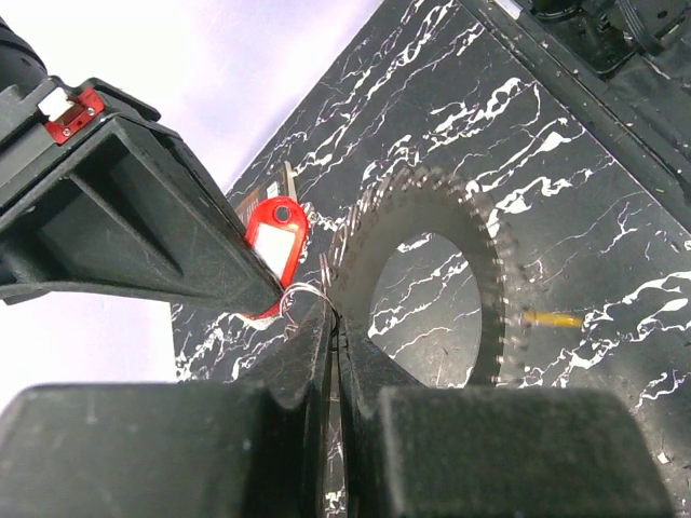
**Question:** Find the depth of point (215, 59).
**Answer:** About 63 cm from the camera.

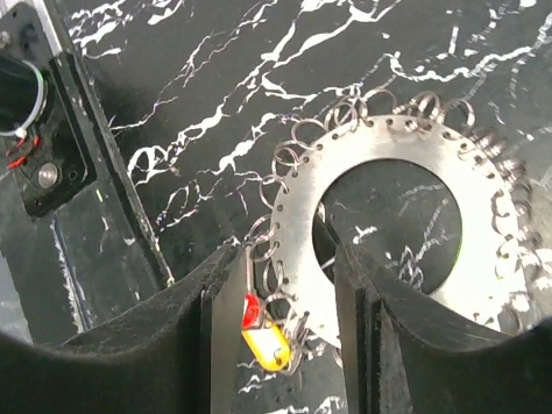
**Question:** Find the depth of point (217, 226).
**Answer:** About 31 cm from the camera.

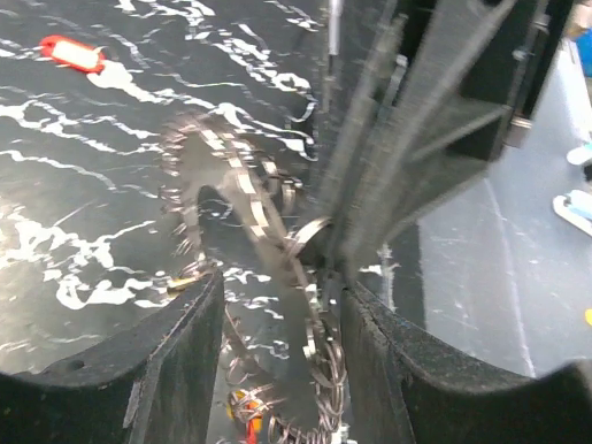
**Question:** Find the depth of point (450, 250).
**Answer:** About 54 cm from the camera.

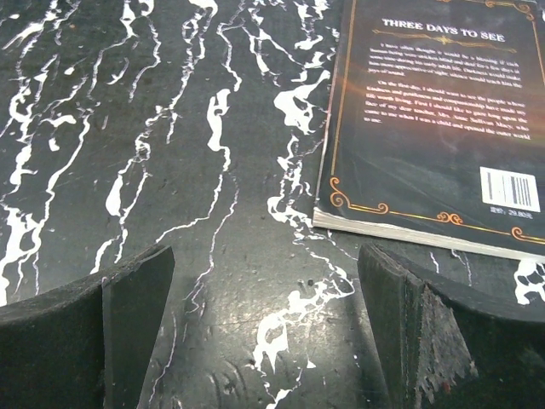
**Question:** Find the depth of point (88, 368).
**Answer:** About 8 cm from the camera.

